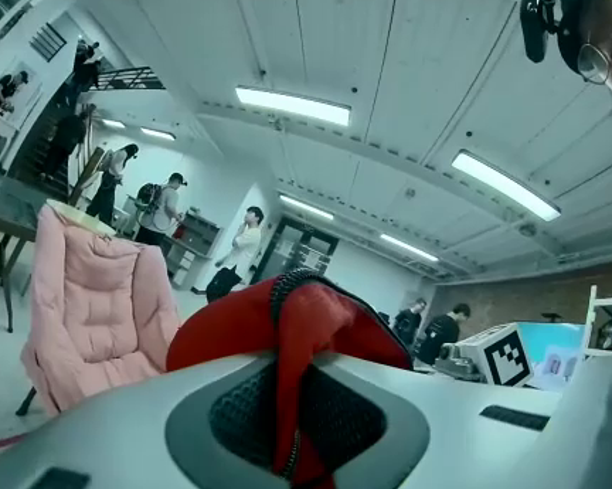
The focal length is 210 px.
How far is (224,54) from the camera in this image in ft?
6.170

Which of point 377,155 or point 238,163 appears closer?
point 377,155

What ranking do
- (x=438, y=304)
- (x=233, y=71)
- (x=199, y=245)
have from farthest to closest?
(x=438, y=304), (x=199, y=245), (x=233, y=71)

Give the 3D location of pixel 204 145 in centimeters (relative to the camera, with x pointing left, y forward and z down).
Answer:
(222.6, 421.4, -224.4)

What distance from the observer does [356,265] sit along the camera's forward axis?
512.7 centimetres

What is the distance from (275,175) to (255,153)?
71.3 cm

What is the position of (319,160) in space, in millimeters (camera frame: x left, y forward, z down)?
(-234, 3397, -1376)

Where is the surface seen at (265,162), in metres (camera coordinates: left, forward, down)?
(0.807, 4.159, -1.690)

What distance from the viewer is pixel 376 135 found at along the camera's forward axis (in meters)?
2.353

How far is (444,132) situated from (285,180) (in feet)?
11.072

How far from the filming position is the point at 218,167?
404.9cm

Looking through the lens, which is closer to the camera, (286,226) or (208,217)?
(208,217)

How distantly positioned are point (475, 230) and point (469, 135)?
1.953m

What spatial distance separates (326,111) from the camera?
1.786m

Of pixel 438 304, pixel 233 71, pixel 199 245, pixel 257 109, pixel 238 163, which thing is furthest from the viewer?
pixel 438 304

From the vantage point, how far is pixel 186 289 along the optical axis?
134.03 inches

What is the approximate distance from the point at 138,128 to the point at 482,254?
844.5 centimetres

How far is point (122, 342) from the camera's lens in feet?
2.180

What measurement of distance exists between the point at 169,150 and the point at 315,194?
11.779 ft

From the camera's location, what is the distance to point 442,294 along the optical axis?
501.9cm

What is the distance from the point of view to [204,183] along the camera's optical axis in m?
3.967

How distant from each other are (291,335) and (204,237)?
400.5 cm

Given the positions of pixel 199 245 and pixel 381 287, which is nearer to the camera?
pixel 199 245
